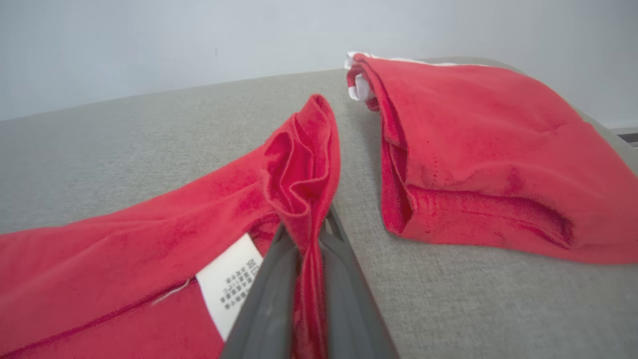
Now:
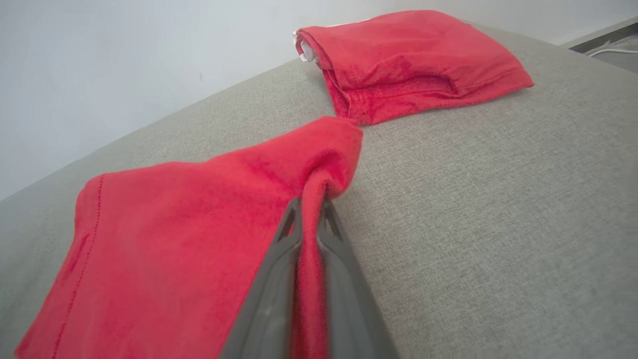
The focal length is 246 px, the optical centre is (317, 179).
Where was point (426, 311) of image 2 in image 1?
out of view
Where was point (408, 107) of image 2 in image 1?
[493, 239]
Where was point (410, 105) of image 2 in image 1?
[497, 236]
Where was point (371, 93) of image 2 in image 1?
[446, 201]
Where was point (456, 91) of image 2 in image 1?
[569, 240]
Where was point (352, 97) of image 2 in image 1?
[418, 203]
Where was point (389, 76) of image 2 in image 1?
[485, 188]
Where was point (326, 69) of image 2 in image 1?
[392, 144]
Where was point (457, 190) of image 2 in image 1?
out of view
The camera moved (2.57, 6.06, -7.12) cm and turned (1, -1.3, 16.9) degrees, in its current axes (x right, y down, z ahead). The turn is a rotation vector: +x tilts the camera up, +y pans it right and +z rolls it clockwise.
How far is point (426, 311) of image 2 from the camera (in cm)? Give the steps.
Same point in image 1: out of view, so can't triangulate
Depth ≈ 11.6 cm
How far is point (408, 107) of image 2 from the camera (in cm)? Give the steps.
Same point in image 1: (493, 239)
Lens distortion: small
Without the rotation = (493, 239) rotated by (-1, 1.3, -16.9) degrees = (513, 189)
Parallax in x = 513 − 408 = 105 px
Pixels from centre = 513 − 317 = 196 px
Depth = (focal length × move right − pixels from centre × move ahead) / parallax = (246 × 2.57 − 196 × (-7.12)) / 105 = (632.22 − (-1395.52)) / 105 = 2027.74 / 105 = 19.3 cm
